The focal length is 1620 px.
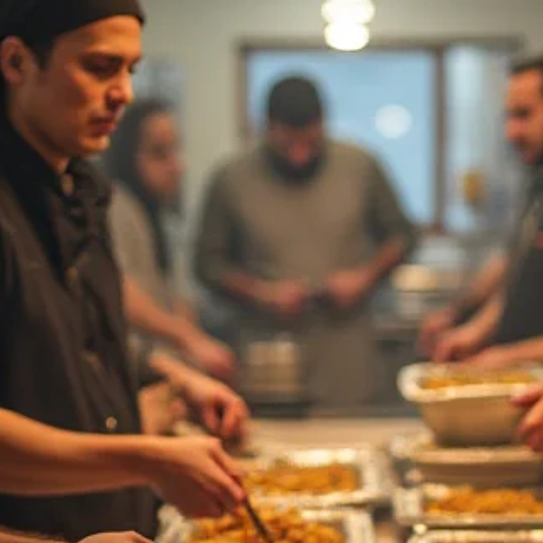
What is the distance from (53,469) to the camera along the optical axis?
257 centimetres

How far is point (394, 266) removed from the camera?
6614 millimetres

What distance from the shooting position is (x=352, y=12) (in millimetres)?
6468

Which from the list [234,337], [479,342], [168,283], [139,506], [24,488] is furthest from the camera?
[234,337]

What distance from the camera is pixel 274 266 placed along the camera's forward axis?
22.7 feet

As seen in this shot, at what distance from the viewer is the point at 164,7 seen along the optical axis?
8472 mm

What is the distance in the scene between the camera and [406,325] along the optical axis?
7369 millimetres

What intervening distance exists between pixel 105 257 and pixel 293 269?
3674mm

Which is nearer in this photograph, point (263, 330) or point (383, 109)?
point (263, 330)

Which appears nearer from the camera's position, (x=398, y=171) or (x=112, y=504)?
(x=112, y=504)

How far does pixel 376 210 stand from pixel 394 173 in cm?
220

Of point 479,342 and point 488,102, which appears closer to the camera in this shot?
point 479,342

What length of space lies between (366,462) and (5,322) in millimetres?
1068

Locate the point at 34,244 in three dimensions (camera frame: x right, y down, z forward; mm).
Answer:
(-408, -45, 2854)

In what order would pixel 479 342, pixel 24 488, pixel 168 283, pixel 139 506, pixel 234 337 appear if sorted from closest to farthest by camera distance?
pixel 24 488 < pixel 139 506 < pixel 479 342 < pixel 168 283 < pixel 234 337

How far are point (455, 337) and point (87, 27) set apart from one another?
7.59 ft

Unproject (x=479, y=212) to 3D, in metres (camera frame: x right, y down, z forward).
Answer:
(1.12, -0.32, 8.72)

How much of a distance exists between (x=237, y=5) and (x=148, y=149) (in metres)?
2.43

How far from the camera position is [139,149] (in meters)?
6.26

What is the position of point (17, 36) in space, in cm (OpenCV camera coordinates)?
(-44, -41, 293)

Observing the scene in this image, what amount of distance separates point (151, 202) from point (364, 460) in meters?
2.93

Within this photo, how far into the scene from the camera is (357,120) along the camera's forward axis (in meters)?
9.04

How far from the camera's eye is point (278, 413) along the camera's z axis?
204 inches
